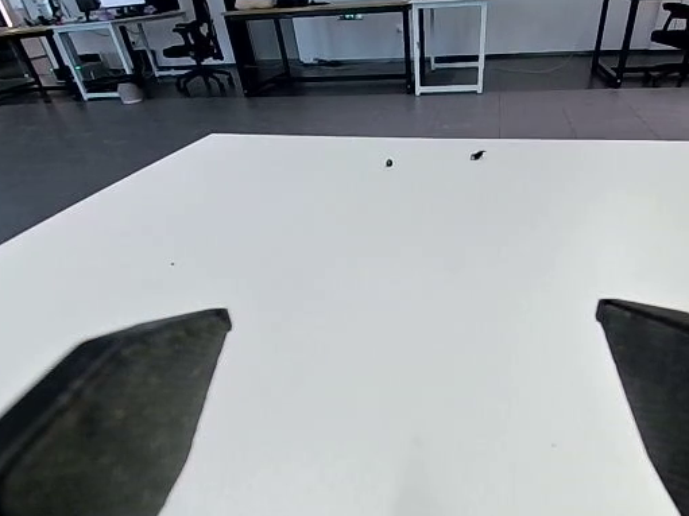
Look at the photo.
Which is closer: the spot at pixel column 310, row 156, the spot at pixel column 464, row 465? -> spot at pixel column 464, row 465
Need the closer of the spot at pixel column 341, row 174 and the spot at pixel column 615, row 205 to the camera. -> spot at pixel column 615, row 205
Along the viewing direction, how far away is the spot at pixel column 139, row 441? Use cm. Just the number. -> 6.6
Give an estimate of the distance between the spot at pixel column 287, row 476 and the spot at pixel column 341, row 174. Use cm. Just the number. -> 36.0
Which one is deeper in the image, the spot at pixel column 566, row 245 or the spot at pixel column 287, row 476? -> spot at pixel column 566, row 245
